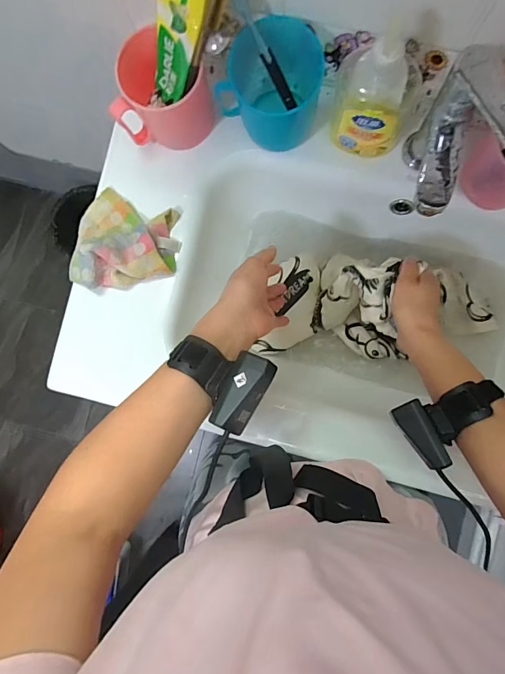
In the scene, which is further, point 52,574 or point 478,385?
point 478,385

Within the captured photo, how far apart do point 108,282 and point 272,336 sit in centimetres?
23.0

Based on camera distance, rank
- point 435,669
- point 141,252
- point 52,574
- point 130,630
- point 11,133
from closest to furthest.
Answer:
point 435,669 → point 130,630 → point 52,574 → point 141,252 → point 11,133

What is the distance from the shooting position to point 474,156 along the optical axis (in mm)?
472

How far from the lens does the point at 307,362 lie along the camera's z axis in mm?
595

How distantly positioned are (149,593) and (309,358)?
0.415 metres

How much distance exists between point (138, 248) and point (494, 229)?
48.2cm

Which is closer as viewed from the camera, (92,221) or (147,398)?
(147,398)

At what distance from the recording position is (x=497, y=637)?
0.587ft

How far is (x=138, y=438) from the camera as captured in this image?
309 millimetres

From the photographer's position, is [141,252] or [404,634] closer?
[404,634]

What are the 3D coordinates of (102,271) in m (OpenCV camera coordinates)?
(-0.189, -0.081, 0.513)

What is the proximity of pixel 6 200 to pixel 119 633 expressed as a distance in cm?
159.9

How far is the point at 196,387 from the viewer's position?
1.128 feet

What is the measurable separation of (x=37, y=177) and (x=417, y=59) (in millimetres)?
1316

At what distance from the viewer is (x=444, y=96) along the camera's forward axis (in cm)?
39.2

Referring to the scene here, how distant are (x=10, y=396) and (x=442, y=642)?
61.37 inches

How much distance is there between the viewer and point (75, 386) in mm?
547

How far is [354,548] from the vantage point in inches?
9.69

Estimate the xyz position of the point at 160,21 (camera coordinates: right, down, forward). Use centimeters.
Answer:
(-9.8, -33.6, 44.2)

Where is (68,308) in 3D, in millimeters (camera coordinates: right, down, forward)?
(-243, -37, 539)

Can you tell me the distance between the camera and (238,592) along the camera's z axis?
201 millimetres

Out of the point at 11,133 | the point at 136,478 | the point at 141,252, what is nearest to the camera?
the point at 136,478
